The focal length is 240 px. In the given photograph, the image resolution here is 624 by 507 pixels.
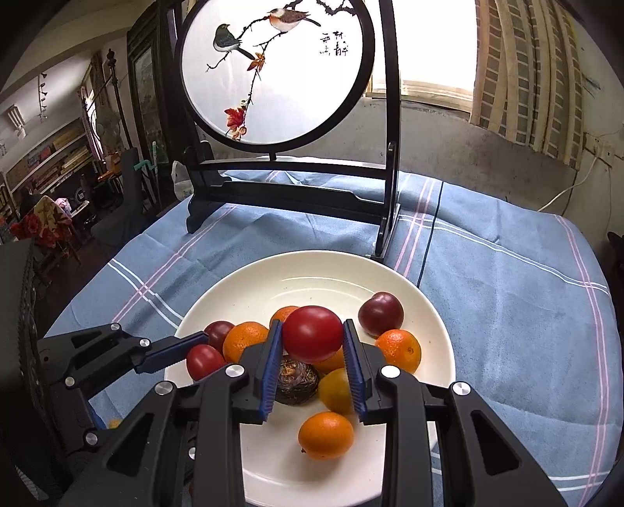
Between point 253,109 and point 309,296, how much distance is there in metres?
0.261

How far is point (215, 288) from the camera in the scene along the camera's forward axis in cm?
24.7

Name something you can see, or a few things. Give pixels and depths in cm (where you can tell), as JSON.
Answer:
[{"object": "blue cloth", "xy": [507, 292], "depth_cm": 23.2}, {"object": "black cable", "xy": [431, 234]}, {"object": "round bird painting", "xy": [273, 69], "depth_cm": 22.3}, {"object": "brown wrinkled fruit", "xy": [294, 378], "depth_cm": 17.3}, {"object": "white plate", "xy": [273, 281], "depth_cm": 27.0}]

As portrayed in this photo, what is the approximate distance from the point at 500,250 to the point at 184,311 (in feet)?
1.498

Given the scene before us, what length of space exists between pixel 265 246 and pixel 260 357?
27.1cm

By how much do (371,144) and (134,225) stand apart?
5.679 feet

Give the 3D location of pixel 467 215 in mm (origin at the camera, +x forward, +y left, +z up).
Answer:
(352, -270, 89)

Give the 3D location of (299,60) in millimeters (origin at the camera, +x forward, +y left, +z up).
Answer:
(207, 17, 244)

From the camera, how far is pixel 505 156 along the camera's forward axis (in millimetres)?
608

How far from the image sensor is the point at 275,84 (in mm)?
238

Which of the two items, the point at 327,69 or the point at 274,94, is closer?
the point at 327,69

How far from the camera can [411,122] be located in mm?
746

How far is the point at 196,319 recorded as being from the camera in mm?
224

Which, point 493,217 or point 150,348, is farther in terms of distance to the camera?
point 493,217

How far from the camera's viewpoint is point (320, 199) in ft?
1.093

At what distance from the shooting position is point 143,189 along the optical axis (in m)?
1.564

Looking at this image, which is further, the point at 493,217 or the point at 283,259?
the point at 493,217

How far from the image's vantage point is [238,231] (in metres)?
0.376
